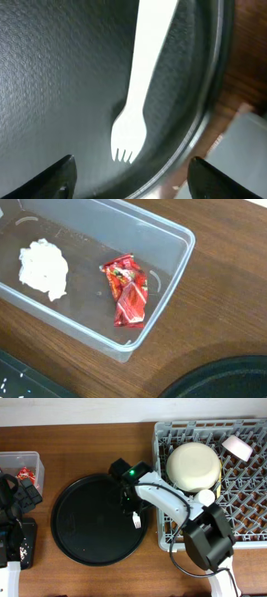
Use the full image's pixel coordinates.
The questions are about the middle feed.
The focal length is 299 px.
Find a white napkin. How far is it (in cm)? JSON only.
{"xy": [45, 268], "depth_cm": 43.2}
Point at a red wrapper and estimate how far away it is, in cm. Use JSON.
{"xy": [127, 290], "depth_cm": 41.7}
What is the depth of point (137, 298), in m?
0.411
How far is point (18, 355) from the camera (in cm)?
41.2
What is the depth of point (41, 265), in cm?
43.1
